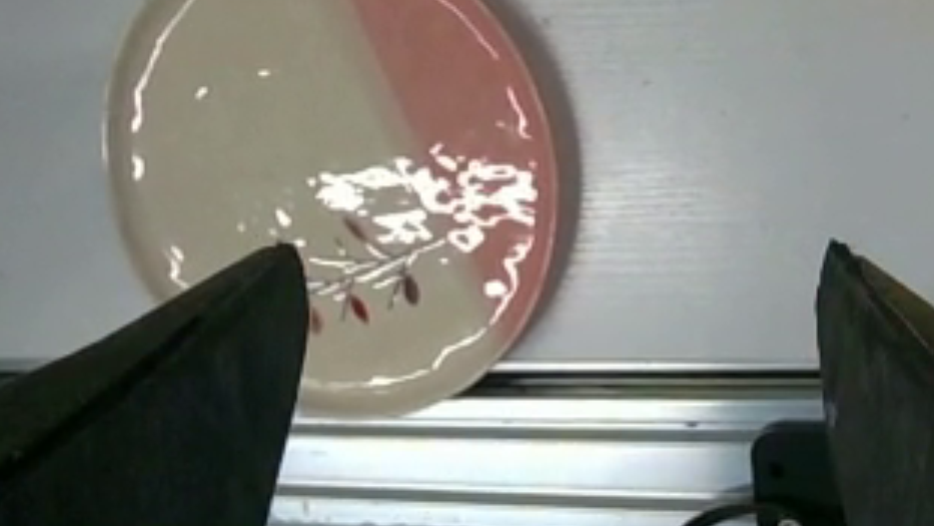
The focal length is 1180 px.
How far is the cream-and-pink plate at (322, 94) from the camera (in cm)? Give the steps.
Actual size ≈ 21.0 cm
Opposite edges: (145, 12), (535, 309)
Size in pixels = sqrt((535 - 145)^2 + (309 - 12)^2) = 490 px
Depth = focal length * actual size / size in pixels = 1180 * 21.0 / 490 = 50.6 cm
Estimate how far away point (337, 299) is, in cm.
50.0
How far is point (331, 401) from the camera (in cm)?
50.6
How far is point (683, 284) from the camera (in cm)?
45.8
